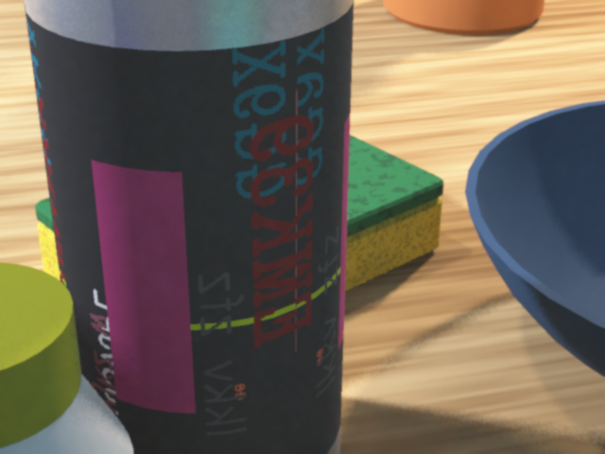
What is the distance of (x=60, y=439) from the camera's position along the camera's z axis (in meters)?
0.152

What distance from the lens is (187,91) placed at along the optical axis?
18.3 centimetres

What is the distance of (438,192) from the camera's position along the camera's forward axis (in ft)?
1.128

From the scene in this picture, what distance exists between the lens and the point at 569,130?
0.350 m

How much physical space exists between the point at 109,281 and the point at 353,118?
262mm

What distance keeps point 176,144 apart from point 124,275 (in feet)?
0.106

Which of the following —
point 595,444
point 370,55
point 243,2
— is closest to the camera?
point 243,2

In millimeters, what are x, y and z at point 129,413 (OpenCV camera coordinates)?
(-37, 40, 223)

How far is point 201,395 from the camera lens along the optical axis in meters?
0.217

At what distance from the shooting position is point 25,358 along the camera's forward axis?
0.467 feet

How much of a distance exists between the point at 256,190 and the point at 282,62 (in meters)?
0.025

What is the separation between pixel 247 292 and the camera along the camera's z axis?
206 millimetres

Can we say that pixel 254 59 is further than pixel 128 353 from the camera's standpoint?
No

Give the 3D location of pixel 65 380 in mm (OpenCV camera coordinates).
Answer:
(-34, 22, 151)

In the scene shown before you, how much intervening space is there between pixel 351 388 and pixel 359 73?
0.242 m

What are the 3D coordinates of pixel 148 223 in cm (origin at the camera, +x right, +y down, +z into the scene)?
(-2.9, -0.1, 19.7)

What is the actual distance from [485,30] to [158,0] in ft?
1.301

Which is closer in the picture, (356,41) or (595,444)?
(595,444)

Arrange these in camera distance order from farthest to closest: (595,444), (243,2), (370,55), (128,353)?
(370,55) > (595,444) > (128,353) > (243,2)

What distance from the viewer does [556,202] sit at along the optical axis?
343mm

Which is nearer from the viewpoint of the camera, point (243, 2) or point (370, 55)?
point (243, 2)

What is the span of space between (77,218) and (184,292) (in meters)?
0.026

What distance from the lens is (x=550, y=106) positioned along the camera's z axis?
0.469 meters
